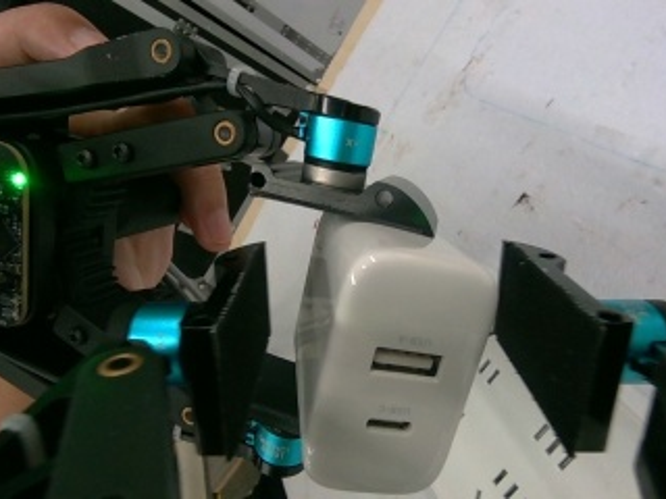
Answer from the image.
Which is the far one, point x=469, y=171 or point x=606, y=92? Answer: Point x=469, y=171.
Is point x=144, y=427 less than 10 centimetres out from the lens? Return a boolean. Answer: True
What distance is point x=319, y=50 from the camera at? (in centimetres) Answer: Approx. 149 centimetres.
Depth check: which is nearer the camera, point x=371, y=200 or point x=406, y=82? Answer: Point x=371, y=200.
